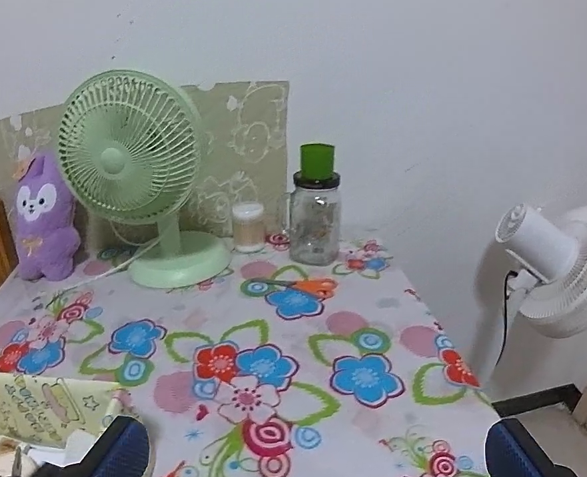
<question>is the camera less than 0.98 meters away from the point at <147, 16>
Reply YES or NO.</question>
<answer>YES</answer>
<question>Looking at this photo, what's the depth of the point at <506, 34>?</question>
<answer>0.659 meters</answer>
<question>How far is the point at <287, 454> from me, looking through this camera?</question>
<answer>0.327 meters</answer>
<question>please estimate depth for the point at <507, 196></question>
<answer>0.808 meters</answer>
<question>I'm trying to tell which is farther from the camera, the point at <354, 18> or the point at <154, 435>.</question>
<answer>The point at <354, 18></answer>
<question>Quick one: depth of the point at <49, 134>?</question>
<answer>0.638 meters</answer>
<question>Please determine how far apart the point at <354, 18> and the point at <507, 196> are.</question>
<answer>0.490 meters</answer>
